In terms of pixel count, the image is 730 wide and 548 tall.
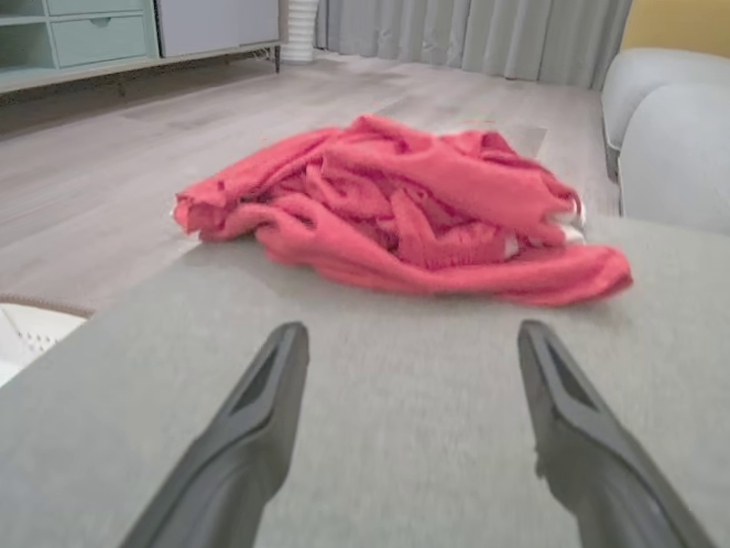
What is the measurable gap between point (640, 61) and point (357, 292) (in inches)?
87.57

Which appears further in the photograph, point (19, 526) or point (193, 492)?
point (19, 526)

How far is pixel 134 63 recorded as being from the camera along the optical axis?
6.770 feet

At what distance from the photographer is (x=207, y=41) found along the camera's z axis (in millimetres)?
2396

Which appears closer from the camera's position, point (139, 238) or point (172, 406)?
point (172, 406)

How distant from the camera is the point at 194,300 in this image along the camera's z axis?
0.315 m

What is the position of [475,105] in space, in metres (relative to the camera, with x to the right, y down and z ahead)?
(0.547, -0.834, 2.660)

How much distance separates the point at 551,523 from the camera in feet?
0.608

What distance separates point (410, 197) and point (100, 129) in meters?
1.867

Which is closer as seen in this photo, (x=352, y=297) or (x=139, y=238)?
(x=352, y=297)

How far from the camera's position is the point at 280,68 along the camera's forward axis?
3.189 meters

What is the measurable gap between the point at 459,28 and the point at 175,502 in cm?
399.2

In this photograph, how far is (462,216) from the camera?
31.6 centimetres

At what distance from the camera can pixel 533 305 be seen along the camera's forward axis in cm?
29.8

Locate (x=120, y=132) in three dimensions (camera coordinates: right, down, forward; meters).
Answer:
(-0.814, -0.470, 1.872)

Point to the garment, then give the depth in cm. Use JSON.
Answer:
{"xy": [409, 206], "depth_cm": 30.0}

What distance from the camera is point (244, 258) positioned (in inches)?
14.09

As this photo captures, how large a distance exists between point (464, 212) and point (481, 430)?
0.136 metres
